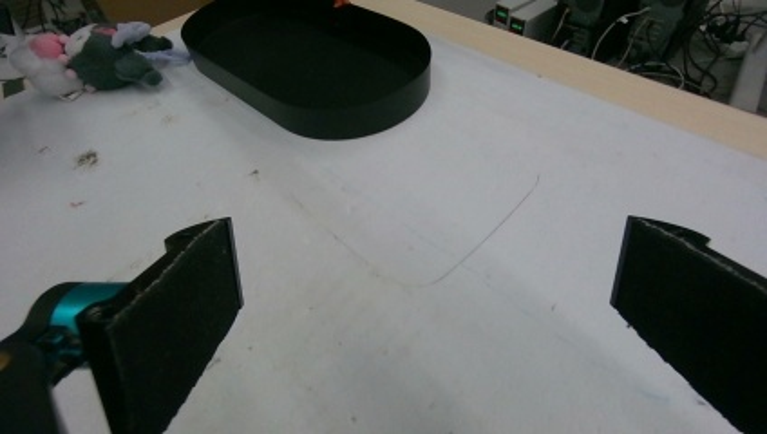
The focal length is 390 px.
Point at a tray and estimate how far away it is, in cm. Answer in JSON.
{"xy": [322, 64], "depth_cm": 39.2}
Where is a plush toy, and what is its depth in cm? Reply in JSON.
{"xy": [38, 58], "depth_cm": 36.6}
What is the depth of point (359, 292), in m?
0.228
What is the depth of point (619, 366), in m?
0.190
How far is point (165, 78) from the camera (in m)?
0.405
